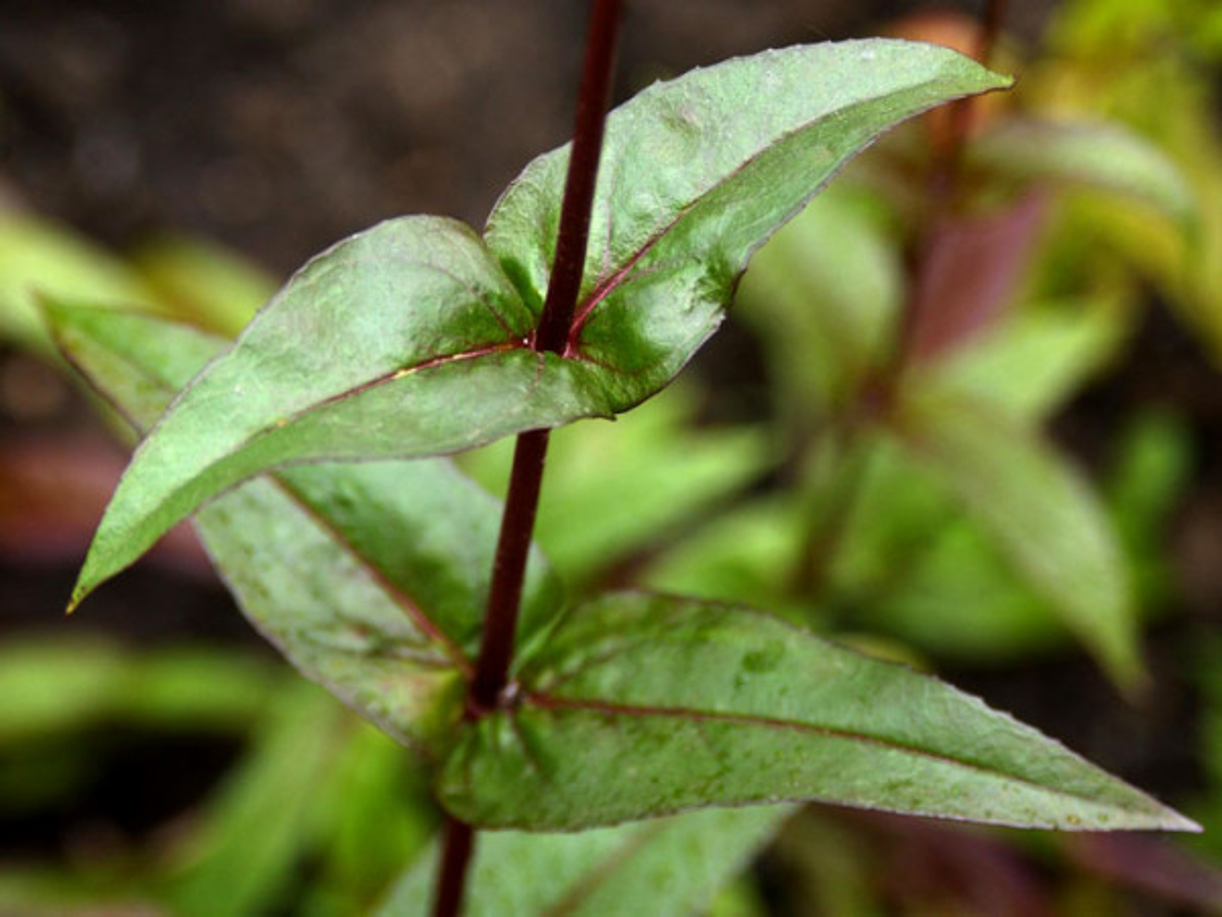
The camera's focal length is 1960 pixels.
Which one is closer to the lens, the spot at <868, 78> or the spot at <418, 571>, in this image? Reply in plain English.
It looks like the spot at <868, 78> is nearer.
please estimate depth for the leaf pair at <481, 378>
Reply in plain English.
The camera is 200 mm from the leaf pair at <481, 378>.
What's the straight distance from the spot at <418, 571> over to the leaf pair at <481, 378>? Reply in plain English.
Just about 59 mm.
Could you estimate how far the spot at <691, 121> is from the camera? Reply in plain English.
Estimated at 212 mm.
I'd like the distance from the camera to the spot at <652, 742>. Reply in plain English.
About 222 mm from the camera.
